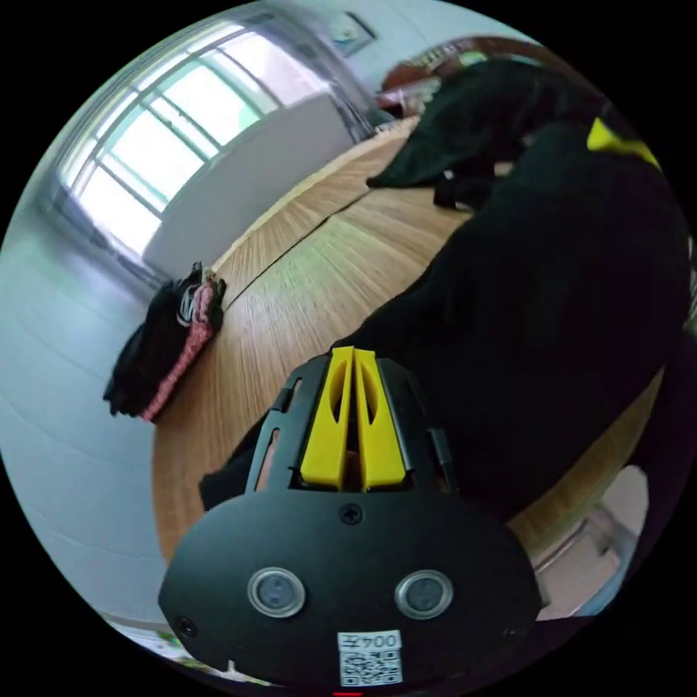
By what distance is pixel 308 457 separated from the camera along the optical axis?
0.07 m

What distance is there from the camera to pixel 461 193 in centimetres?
26.2

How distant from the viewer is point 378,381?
0.10m

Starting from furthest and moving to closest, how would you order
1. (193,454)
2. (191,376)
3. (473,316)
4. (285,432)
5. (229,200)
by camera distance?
(229,200)
(191,376)
(193,454)
(473,316)
(285,432)

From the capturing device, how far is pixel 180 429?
445 mm

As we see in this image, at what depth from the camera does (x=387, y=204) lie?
0.39 m

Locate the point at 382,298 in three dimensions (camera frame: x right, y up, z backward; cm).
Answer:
(4.5, 7.9, -27.4)

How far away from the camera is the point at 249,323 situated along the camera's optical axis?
43.3 cm

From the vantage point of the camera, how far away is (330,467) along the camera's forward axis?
6.3 centimetres

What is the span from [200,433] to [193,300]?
0.41 m

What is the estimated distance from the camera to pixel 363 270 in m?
0.32

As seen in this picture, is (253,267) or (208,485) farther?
(253,267)

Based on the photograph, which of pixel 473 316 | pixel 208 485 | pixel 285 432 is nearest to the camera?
pixel 285 432

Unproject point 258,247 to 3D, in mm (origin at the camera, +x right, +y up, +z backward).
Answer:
(-358, 415, -683)

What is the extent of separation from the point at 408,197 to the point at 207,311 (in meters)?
0.62

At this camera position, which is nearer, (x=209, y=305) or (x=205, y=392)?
(x=205, y=392)

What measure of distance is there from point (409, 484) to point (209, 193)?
2.11 m

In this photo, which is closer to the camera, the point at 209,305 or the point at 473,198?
the point at 473,198

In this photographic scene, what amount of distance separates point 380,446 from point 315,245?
48.4 centimetres

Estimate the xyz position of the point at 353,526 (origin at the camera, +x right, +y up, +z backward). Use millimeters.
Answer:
(1, -45, -43)

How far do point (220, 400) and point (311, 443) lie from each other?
1.335ft

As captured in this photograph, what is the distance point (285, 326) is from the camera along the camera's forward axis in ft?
1.17

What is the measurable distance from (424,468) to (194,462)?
52.5cm
